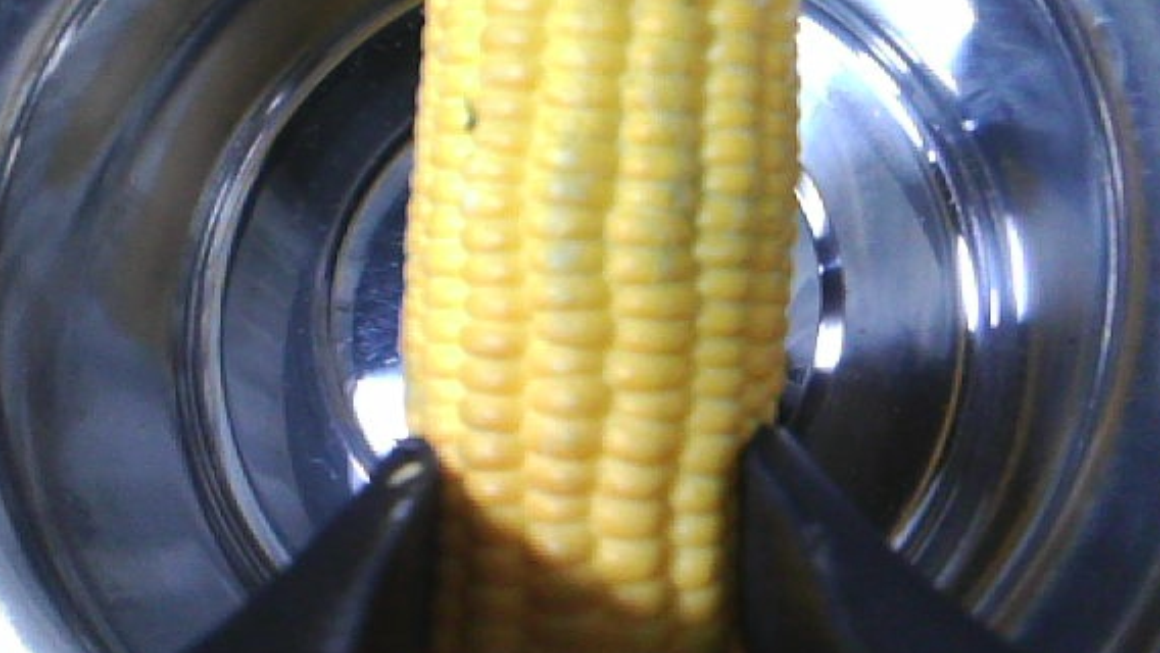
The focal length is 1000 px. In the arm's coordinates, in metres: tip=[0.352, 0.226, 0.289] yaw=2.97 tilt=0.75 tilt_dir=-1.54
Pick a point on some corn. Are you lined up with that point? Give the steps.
Corn: at (599, 229)
Where the gripper would land, going straight down: (583, 505)
Offset right in the image: about 0.007 m
Offset up in the image: about 0.025 m
Image right, in the arm's axes = (cos(yaw), sin(yaw)) = (cos(2.97), sin(2.97)) = (-0.985, 0.171)
Image up, in the arm's axes = (-sin(yaw), cos(yaw)) = (-0.171, -0.985)
Move = offset right * image right + offset up * image up = 0.007 * (-0.985, 0.171) + 0.025 * (-0.171, -0.985) = (-0.011, -0.023) m
Target = tip + move = (0.352, 0.226) + (-0.011, -0.023) = (0.341, 0.203) m
Length of the move = sqrt((-0.011)^2 + (-0.023)^2) = 0.025 m
Lined up (within 0.02 m)? 0.025 >= 0.02, so no
